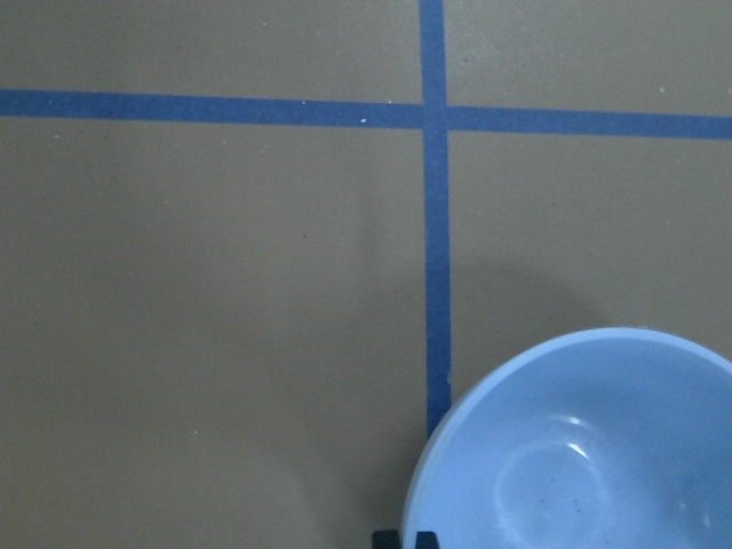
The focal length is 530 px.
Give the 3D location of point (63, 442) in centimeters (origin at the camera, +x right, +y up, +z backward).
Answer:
(-10.8, -5.9, -18.9)

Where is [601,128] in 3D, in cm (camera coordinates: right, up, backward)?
(9.6, 6.1, -21.8)

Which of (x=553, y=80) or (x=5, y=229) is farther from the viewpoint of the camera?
(x=553, y=80)

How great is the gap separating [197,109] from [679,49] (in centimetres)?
20.0

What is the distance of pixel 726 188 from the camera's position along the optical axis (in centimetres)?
22.4

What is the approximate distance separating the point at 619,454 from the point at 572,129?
0.128m

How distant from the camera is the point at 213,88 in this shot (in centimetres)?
19.9

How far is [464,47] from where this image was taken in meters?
0.212

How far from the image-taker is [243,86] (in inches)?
7.90

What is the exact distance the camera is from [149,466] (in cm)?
19.2

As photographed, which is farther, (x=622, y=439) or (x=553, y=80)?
(x=553, y=80)

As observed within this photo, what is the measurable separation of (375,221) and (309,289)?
0.037m

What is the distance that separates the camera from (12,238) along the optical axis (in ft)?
0.620

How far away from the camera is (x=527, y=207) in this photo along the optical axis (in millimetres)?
213

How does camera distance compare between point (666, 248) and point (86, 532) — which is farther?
point (666, 248)

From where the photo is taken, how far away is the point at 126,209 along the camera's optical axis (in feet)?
0.637

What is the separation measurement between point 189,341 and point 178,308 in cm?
1.3

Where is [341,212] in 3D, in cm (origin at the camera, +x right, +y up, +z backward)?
(-0.9, 2.5, -20.3)

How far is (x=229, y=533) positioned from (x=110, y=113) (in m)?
0.160

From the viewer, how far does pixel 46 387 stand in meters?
0.189

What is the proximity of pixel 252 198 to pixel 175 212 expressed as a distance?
0.028m
